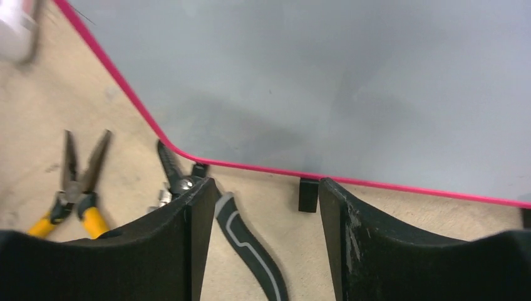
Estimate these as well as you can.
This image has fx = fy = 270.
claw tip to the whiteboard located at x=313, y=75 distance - 71mm
